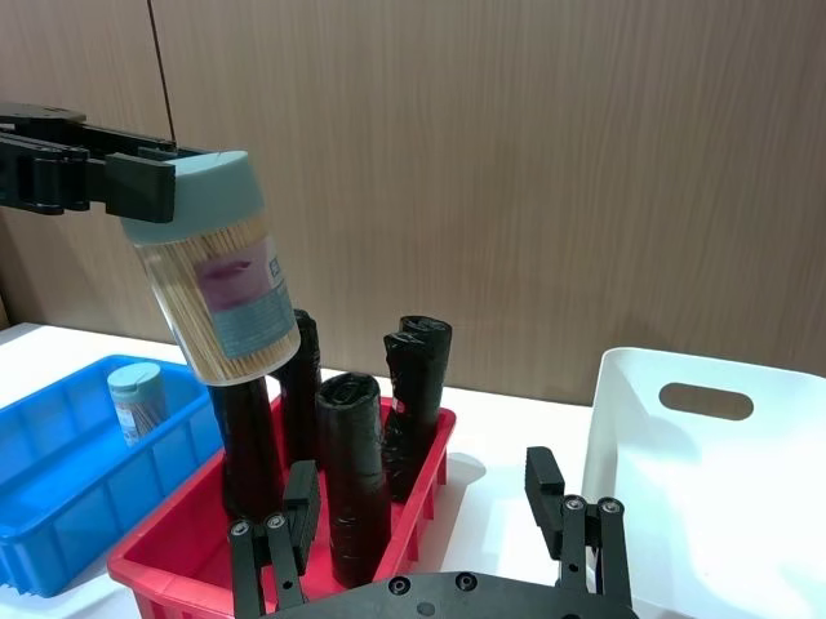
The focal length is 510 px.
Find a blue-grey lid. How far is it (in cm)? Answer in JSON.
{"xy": [216, 186], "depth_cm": 16.8}
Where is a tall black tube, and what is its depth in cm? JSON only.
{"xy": [349, 396], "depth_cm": 32.7}
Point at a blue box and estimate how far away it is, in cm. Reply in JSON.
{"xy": [56, 535], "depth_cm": 36.3}
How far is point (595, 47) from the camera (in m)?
0.472
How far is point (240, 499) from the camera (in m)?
0.394
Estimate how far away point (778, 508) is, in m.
0.433
